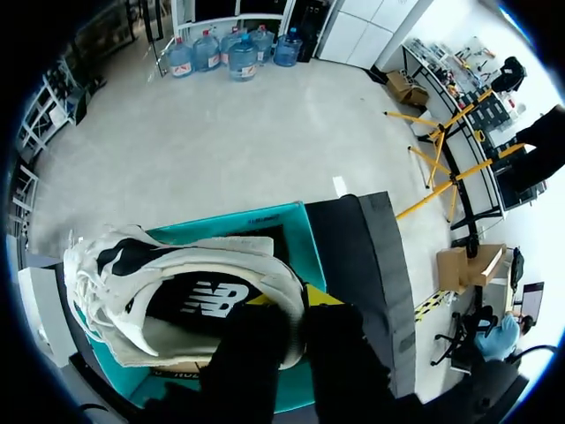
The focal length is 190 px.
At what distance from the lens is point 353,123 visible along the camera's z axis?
151.9 centimetres

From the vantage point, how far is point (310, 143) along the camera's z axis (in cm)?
134.3

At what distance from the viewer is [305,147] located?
132.3 cm

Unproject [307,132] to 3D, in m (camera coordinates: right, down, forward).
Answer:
(0.095, -0.678, 1.365)

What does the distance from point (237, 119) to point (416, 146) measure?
1905mm

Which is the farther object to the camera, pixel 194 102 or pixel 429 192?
pixel 429 192

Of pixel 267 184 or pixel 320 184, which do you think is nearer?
pixel 267 184

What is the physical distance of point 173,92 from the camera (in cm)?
119.0

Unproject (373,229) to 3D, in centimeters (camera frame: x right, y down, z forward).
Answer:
(18.6, 2.8, 41.3)

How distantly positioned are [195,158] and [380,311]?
132.8cm

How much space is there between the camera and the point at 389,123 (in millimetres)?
1677

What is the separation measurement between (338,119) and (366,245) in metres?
1.456

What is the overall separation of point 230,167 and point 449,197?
7.800 ft

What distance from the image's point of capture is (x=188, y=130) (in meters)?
1.145

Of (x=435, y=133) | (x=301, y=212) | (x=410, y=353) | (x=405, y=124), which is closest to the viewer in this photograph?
(x=301, y=212)

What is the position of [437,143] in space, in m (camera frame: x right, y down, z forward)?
(1.801, -0.938, 1.708)

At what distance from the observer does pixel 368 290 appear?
37.6 centimetres

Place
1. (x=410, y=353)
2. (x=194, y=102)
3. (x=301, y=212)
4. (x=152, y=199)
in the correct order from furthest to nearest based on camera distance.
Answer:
(x=194, y=102) → (x=152, y=199) → (x=410, y=353) → (x=301, y=212)

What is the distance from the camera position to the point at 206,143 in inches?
45.47

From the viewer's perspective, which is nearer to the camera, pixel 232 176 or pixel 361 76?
pixel 232 176

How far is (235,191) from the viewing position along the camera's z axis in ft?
3.702

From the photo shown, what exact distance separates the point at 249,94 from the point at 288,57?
0.730m

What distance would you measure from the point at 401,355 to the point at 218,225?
22.46 inches
